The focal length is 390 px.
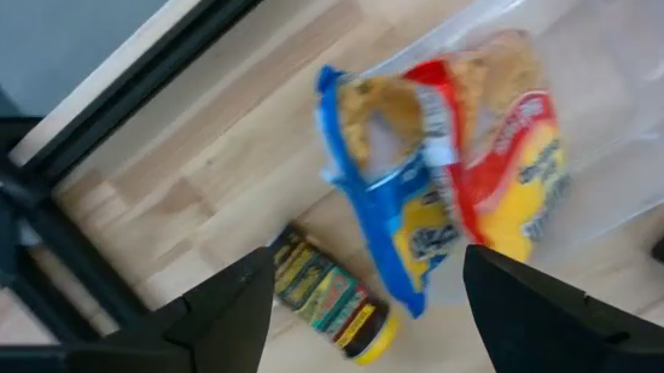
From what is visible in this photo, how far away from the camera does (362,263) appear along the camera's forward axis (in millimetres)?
299

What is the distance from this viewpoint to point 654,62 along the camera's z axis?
0.252 metres

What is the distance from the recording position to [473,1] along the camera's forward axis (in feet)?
0.836

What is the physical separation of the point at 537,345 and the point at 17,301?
0.405 metres

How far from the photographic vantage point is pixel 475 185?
0.567 ft

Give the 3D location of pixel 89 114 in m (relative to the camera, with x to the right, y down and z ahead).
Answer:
(-0.173, -0.052, 0.279)

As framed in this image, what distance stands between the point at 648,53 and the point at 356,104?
214 millimetres

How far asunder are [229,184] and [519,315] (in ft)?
0.815

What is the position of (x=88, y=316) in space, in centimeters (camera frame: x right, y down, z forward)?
(-20.7, 11.1, 32.9)

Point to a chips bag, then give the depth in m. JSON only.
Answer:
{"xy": [464, 196], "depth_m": 0.172}

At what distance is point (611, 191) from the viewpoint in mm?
271

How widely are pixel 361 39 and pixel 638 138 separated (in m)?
0.199

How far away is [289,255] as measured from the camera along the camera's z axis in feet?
0.852

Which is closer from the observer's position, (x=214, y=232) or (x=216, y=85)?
(x=216, y=85)

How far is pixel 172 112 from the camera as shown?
0.951 feet

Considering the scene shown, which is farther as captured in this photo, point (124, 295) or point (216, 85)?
point (124, 295)

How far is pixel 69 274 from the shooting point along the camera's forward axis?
0.303 m

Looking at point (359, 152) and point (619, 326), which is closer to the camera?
point (619, 326)
